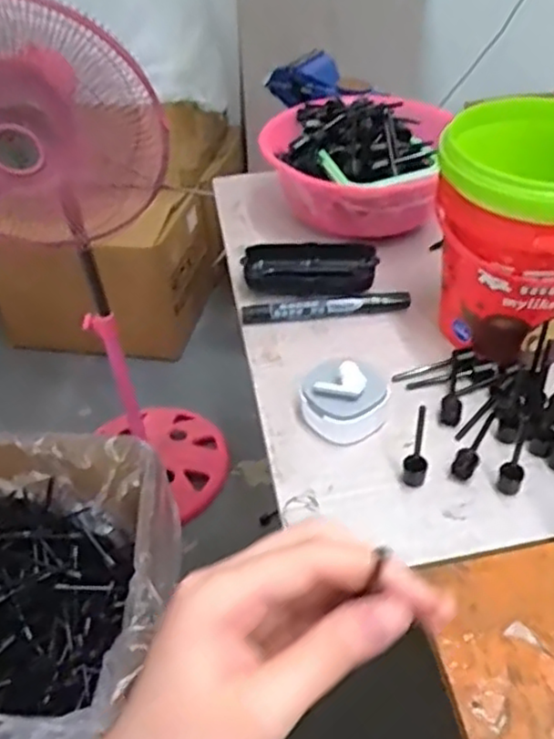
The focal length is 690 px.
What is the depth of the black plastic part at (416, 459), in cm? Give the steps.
Opposite edges: (420, 405), (412, 488)
Physical size across the line of sight: about 4.9 cm
Size in pixels = sqrt((420 - 412)^2 + (488 - 405)^2) = 83 px
Distance from the camera = focal length * physical size / size in pixels = 690 * 4.9 / 83 = 40.7 cm
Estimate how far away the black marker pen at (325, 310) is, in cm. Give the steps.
Opposite edges: (241, 315), (410, 300)
Physical size across the line of sight: about 13.7 cm
Size in pixels = sqrt((410 - 241)^2 + (315 - 300)^2) = 170 px
Distance from the camera = focal length * physical size / size in pixels = 690 * 13.7 / 170 = 55.6 cm
